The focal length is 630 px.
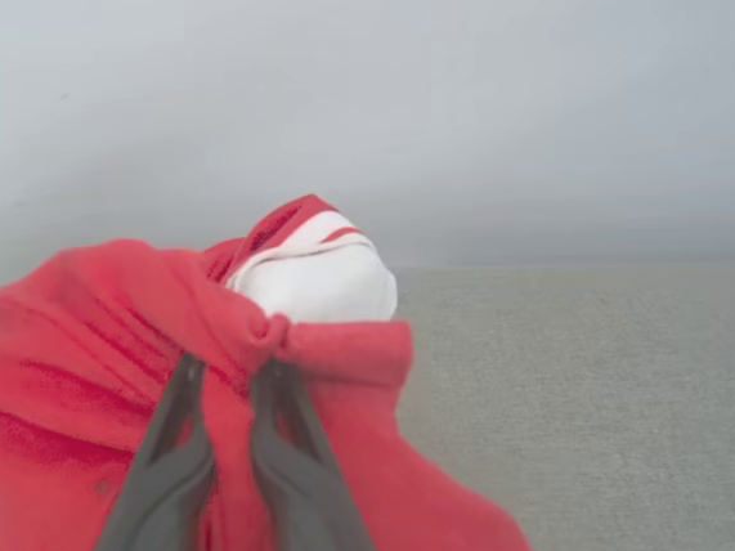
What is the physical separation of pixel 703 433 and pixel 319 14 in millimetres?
346

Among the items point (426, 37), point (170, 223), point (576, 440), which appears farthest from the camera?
point (170, 223)

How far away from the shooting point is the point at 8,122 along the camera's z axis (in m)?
0.450

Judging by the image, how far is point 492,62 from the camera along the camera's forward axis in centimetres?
46.9

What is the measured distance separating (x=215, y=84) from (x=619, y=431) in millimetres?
345

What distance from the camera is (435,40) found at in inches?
17.66

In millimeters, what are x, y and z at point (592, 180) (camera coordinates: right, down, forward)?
(183, -77, 566)

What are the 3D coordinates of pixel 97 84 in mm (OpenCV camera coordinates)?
(-192, -137, 436)

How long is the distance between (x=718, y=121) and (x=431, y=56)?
238mm

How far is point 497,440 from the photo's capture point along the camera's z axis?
36.5 cm

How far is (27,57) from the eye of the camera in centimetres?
41.3

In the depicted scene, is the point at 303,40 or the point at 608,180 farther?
the point at 608,180

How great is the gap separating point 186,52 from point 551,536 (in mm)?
372

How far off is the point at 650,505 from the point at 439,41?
31.4 cm

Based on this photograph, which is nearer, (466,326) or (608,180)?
(466,326)

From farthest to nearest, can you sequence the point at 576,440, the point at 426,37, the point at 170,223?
the point at 170,223 → the point at 426,37 → the point at 576,440

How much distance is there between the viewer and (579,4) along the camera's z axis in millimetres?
445

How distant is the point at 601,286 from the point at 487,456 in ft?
0.578

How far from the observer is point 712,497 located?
0.361 m

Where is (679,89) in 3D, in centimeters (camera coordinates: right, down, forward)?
(22.3, -13.4, 50.5)

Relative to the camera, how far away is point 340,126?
1.611 feet

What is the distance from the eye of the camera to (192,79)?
0.444 meters

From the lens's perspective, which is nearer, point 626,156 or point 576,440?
point 576,440
